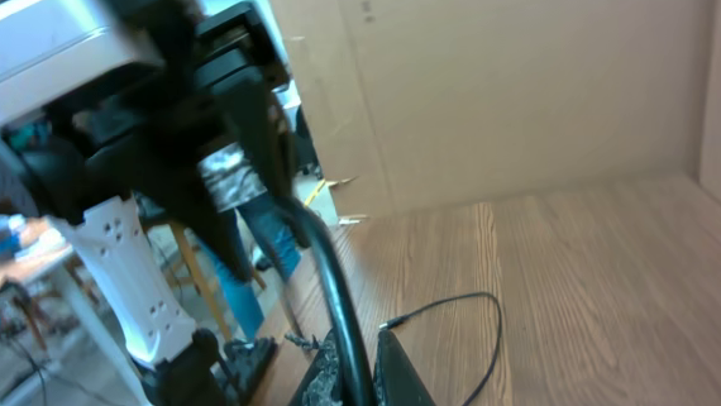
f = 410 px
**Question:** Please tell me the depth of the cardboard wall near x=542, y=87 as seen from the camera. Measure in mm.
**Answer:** 807 millimetres

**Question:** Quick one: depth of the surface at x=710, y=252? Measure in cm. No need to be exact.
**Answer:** 59 centimetres

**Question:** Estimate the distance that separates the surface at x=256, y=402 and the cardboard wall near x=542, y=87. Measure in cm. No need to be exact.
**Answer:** 76 centimetres

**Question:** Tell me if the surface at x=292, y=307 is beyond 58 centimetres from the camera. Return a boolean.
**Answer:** true

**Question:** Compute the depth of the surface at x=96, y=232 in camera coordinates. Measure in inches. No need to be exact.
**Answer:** 15 inches

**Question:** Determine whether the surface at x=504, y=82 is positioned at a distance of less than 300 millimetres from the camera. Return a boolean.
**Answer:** false

